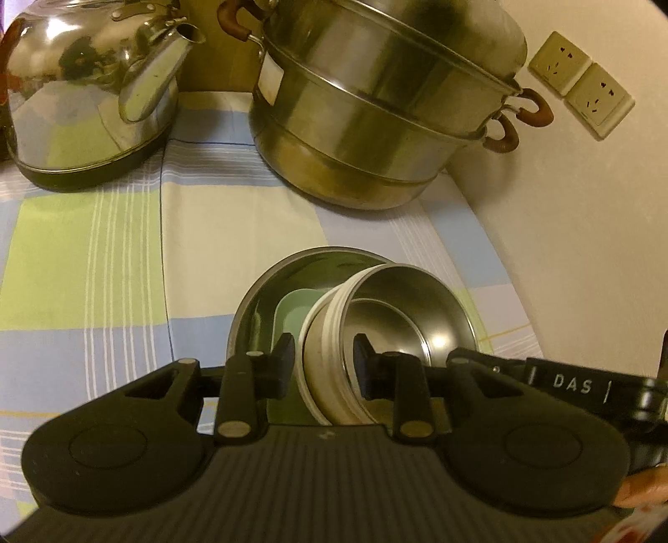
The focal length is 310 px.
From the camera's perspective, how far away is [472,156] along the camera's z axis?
0.486 m

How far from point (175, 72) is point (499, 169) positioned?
0.477 metres

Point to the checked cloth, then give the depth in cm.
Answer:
[105,251], 23.6 cm

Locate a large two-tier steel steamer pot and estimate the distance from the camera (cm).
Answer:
[376,105], 23.4 cm

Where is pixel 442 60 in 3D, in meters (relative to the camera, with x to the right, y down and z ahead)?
(0.091, -0.162, 0.196)

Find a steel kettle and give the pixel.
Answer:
[84,92]

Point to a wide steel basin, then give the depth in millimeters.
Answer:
(267, 284), 244 millimeters

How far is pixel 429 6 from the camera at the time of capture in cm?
16.6

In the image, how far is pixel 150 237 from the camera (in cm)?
26.2

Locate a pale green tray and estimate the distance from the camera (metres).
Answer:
[292, 309], 0.266 metres

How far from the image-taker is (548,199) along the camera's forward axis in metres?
0.370

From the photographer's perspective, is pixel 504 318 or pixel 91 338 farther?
pixel 504 318

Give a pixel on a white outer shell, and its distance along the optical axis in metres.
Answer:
(418,309), 0.199 metres

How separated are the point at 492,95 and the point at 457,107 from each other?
0.042 metres

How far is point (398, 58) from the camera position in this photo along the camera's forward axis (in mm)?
202

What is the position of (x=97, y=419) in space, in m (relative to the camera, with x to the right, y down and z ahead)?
(-0.054, 0.036, 0.052)

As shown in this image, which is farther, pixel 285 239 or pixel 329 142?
pixel 285 239

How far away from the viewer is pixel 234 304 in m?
0.261

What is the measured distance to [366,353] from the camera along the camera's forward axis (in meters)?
0.115

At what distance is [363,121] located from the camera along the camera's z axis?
25.2 centimetres

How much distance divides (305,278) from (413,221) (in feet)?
0.677

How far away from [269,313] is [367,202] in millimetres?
168

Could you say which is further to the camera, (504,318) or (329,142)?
(504,318)
